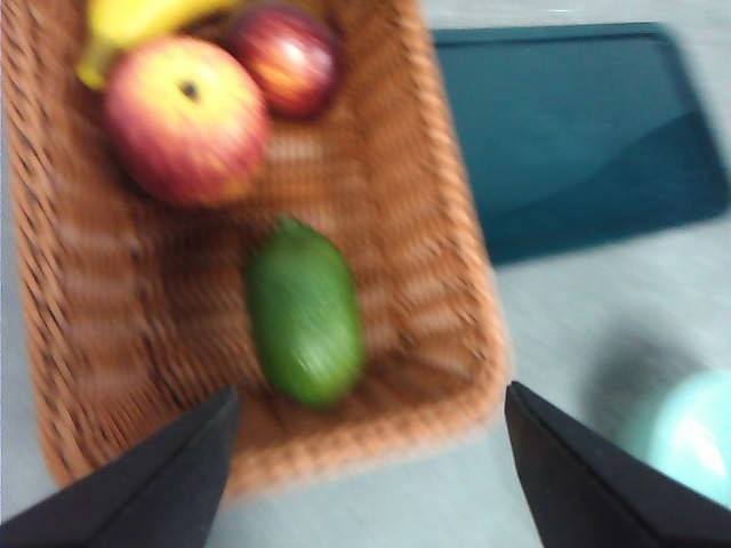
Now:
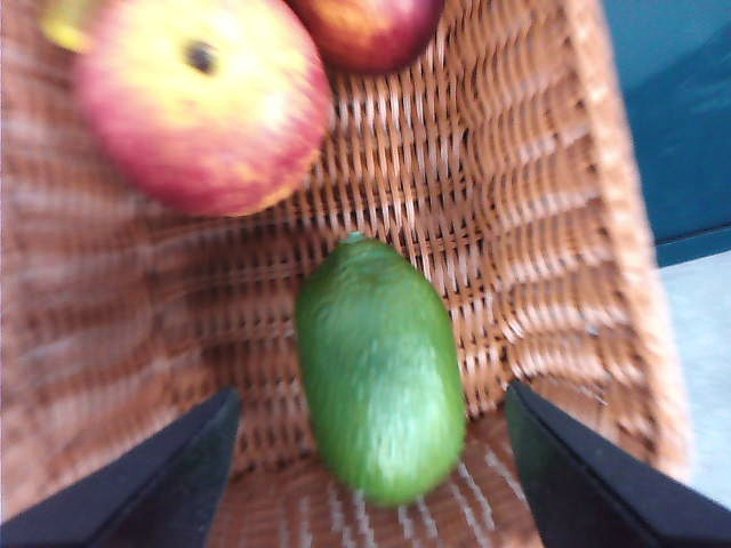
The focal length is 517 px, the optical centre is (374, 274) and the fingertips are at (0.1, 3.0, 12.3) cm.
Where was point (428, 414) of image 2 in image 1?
[338, 333]
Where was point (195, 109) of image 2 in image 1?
[184, 120]
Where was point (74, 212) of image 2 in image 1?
[87, 198]
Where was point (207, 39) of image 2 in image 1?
[194, 80]
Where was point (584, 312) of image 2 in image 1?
[441, 280]
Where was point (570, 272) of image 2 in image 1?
[430, 253]
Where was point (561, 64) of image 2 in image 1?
[417, 117]
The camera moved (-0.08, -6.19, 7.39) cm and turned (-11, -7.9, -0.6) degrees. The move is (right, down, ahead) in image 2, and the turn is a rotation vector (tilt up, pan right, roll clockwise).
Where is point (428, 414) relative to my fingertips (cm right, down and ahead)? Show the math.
In image 1: (338, 333)
Lens distortion: small
Corrected for the turn = (338, 333) rotated by (11, 7.9, 0.6) degrees = (410, 233)
Shift in y = 233 - 414 = -181 px
Pixels from centre = 233 - 274 = -41 px
Depth = (focal length · move down - pixels from centre · move ahead) / shift = (517 · (-6.19) - (-41) · 7.39) / (-181) = (-3200.23 - (-302.99)) / (-181) = -2897.24 / (-181) = 16.0 cm
Right of the camera = (x - centre x) · depth / focal length = (428 - 374) · 16.0 / 517 = 1.7 cm
Down from the camera = (y - centre y) · depth / focal length = (414 - 274) · 16.0 / 517 = 4.3 cm
Offset = (right, down, depth) - fingertips = (1.7, 4.3, 16.0) - (0.1, 3.0, 12.3) = (1.6, 1.3, 3.7) cm
Between the fingers? no
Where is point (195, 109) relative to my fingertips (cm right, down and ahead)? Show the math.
In image 1: (184, 120)
Lens distortion: small
Corrected for the turn = (184, 120) rotated by (11, 7.9, 0.6) degrees = (252, 11)
Shift in y = 11 - 109 = -98 px
Pixels from centre = 11 - 274 = -263 px
Depth = (focal length · move down - pixels from centre · move ahead) / shift = (517 · (-6.19) - (-263) · 7.39) / (-98) = (-3200.23 - (-1943.57)) / (-98) = -1256.66 / (-98) = 12.8 cm
Right of the camera = (x - centre x) · depth / focal length = (195 - 374) · 12.8 / 517 = -4.4 cm
Down from the camera = (y - centre y) · depth / focal length = (109 - 274) · 12.8 / 517 = -4.1 cm
Offset = (right, down, depth) - fingertips = (-4.4, -4.1, 12.8) - (0.1, 3.0, 12.3) = (-4.5, -7.1, 0.5) cm
Between the fingers? no
